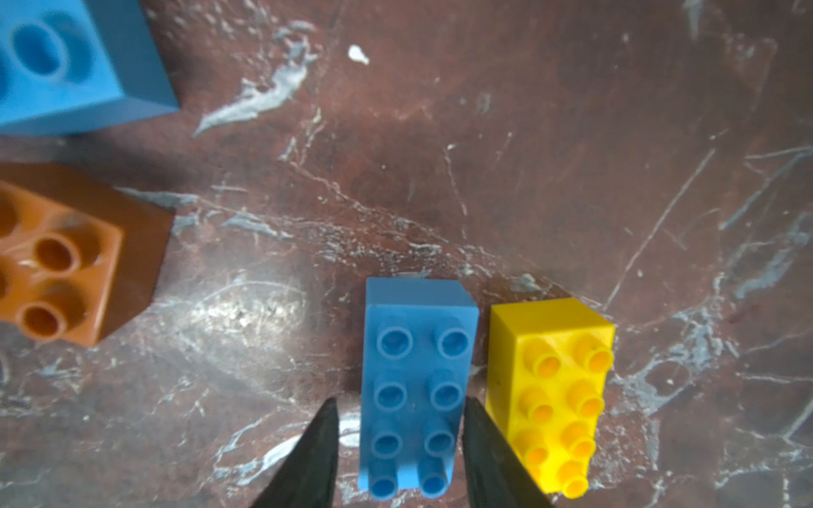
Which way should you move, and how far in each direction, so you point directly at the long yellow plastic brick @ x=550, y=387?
1.8 inches right and 0.5 inches up in the tool frame.
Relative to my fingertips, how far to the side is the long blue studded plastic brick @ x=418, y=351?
Should be 0.2 inches right.
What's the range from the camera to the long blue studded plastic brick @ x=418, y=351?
The camera is 3.3 inches from the long blue studded plastic brick @ x=418, y=351.
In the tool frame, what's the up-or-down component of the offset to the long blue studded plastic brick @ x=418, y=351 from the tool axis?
1.0 inches up.
